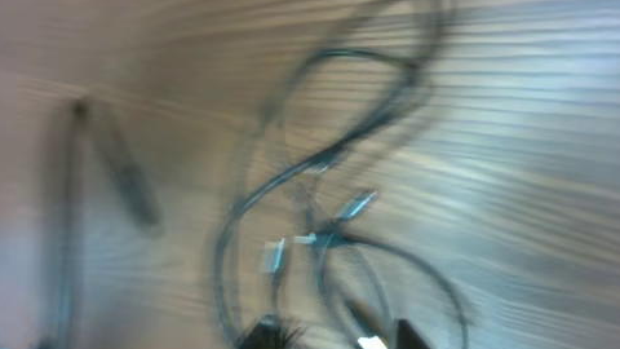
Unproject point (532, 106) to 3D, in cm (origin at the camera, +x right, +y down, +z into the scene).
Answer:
(14.8, -4.5, 26.7)

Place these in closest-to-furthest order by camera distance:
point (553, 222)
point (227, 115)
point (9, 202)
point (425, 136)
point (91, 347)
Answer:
1. point (553, 222)
2. point (425, 136)
3. point (227, 115)
4. point (91, 347)
5. point (9, 202)

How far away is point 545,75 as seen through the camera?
262mm

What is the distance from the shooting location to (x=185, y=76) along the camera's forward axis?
0.413 m

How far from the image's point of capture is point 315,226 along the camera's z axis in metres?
0.358

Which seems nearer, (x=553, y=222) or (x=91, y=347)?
(x=553, y=222)

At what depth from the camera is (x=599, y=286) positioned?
0.839ft

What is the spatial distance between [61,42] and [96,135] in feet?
0.381

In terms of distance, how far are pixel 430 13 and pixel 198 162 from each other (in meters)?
0.250

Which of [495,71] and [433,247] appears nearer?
[495,71]

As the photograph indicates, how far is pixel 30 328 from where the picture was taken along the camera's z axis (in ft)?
1.961

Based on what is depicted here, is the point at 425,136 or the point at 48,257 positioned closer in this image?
the point at 425,136

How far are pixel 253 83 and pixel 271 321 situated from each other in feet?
0.714

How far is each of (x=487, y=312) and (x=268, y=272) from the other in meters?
0.193

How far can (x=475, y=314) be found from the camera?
29.7cm

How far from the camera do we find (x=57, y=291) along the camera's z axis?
556 millimetres

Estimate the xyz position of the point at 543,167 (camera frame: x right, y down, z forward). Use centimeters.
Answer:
(15.5, -0.5, 26.7)

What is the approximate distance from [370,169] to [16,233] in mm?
517

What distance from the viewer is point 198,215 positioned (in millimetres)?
423

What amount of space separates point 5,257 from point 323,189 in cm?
51.2

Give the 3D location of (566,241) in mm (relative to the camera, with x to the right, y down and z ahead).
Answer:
(171, 44, 263)

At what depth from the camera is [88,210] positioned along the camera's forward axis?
507 millimetres

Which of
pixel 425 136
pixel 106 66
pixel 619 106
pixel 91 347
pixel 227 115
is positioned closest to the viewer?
pixel 619 106
